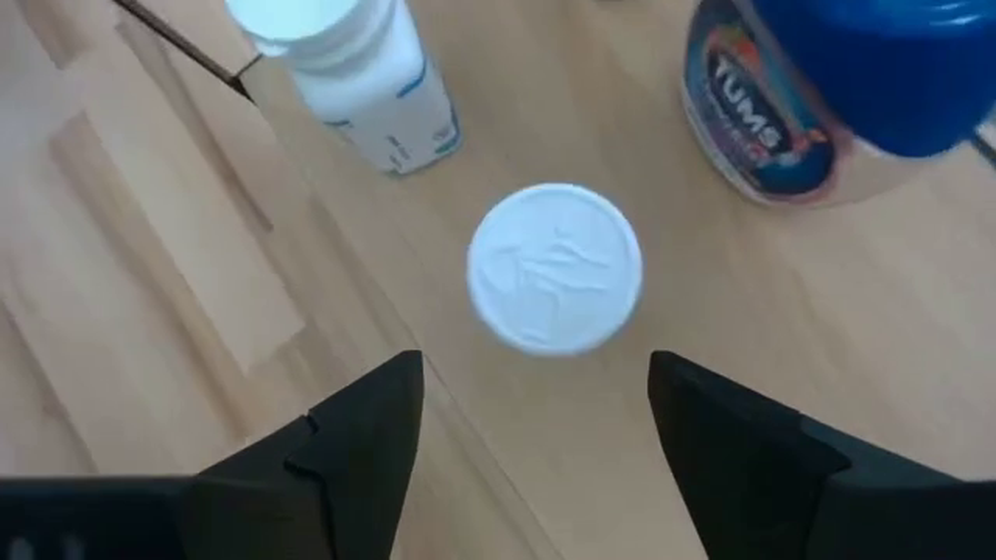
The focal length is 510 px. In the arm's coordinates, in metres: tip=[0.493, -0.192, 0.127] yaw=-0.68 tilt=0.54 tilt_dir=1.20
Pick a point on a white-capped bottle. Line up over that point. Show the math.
White-capped bottle: pixel (554, 268)
Spot straight below the gripper: (544, 367)
Gap right in the picture ≈ 0.003 m
Gap up in the picture ≈ 0.022 m
Picture right, in the arm's axes = (cos(yaw), sin(yaw)) = (cos(-0.68), sin(-0.68)) = (0.778, -0.629)
Picture up, in the arm's axes = (-sin(yaw), cos(yaw)) = (0.629, 0.778)
Move = gap right × picture right + gap up × picture up = 0.003 × (0.778, -0.629) + 0.022 × (0.629, 0.778) = (0.016, 0.015) m
Goal = tip + move = (0.493, -0.192) + (0.016, 0.015) = (0.509, -0.177) m
Distance to move = √(0.016² + 0.015²) = 0.022 m
Lined up already (within 0.02 m)? 0.022 ≥ 0.02, so no
